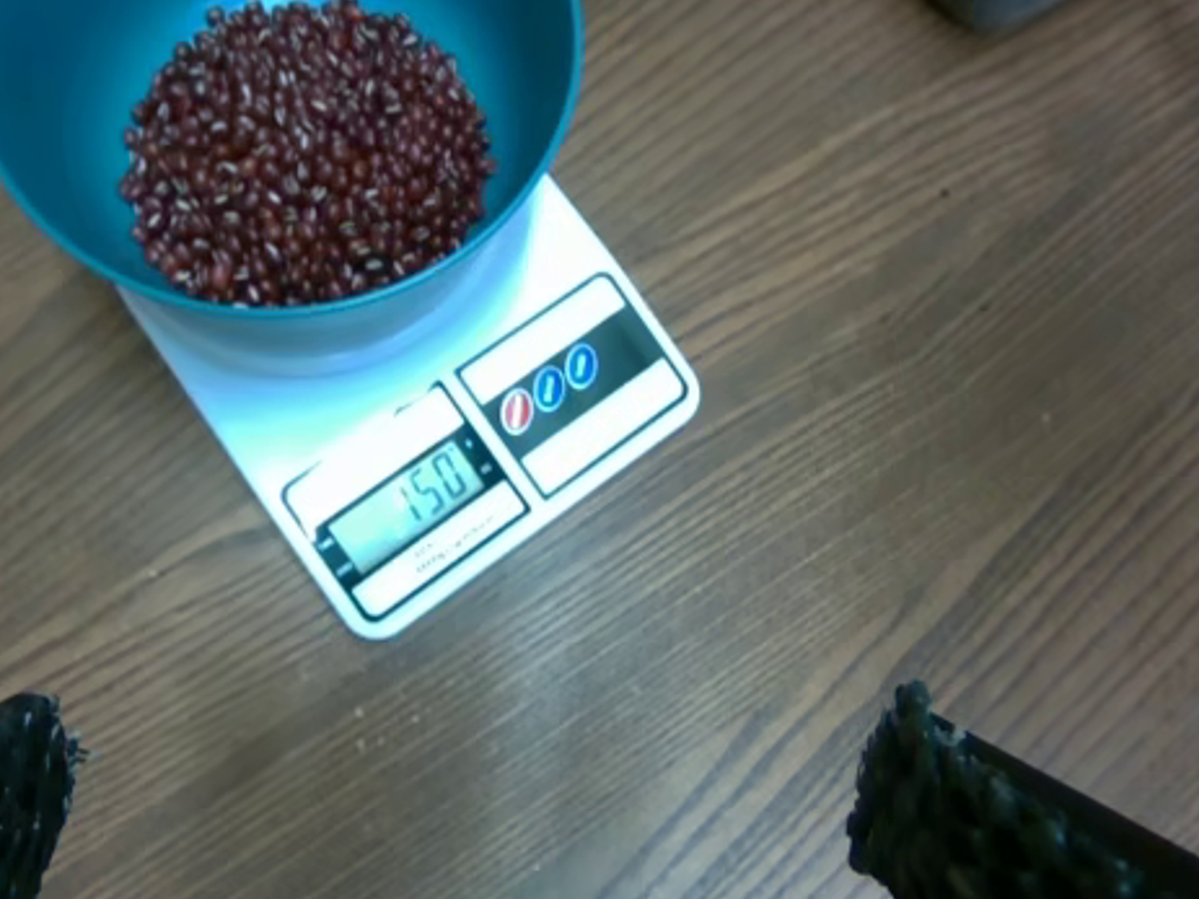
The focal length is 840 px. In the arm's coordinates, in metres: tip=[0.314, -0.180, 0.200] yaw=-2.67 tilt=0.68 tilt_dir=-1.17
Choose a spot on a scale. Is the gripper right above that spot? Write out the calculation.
Scale: at (477, 472)
Where the gripper would land: (442, 672)
Error right in the picture ≈ 0.010 m
Error up in the picture ≈ 0.069 m
Picture right, in the arm's axes = (cos(yaw), sin(yaw)) = (cos(-2.67), sin(-2.67)) = (-0.891, -0.454)
Picture up, in the arm's axes = (-sin(yaw), cos(yaw)) = (0.454, -0.891)
Move = error right × picture right + error up × picture up = 0.010 × (-0.891, -0.454) + 0.069 × (0.454, -0.891) = (0.022, -0.066) m
Goal = tip + move = (0.314, -0.180) + (0.022, -0.066) = (0.336, -0.246) m
Distance to move = √(0.022² + (-0.066)²) = 0.070 m
Lined up (within 0.02 m)? 0.070 ≥ 0.02, so no
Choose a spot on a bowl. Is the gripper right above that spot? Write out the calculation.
Bowl: at (273, 268)
Where the gripper would land: (442, 672)
Error right in the picture ≈ -0.057 m
Error up in the picture ≈ 0.124 m
Picture right, in the arm's axes = (cos(yaw), sin(yaw)) = (cos(-2.67), sin(-2.67)) = (-0.891, -0.454)
Picture up, in the arm's axes = (-sin(yaw), cos(yaw)) = (0.454, -0.891)
Move = error right × picture right + error up × picture up = -0.057 × (-0.891, -0.454) + 0.124 × (0.454, -0.891) = (0.107, -0.085) m
Goal = tip + move = (0.314, -0.180) + (0.107, -0.085) = (0.421, -0.265) m
Distance to move = √(0.107² + (-0.085)²) = 0.137 m
Lined up (within 0.02 m)? 0.137 ≥ 0.02, so no
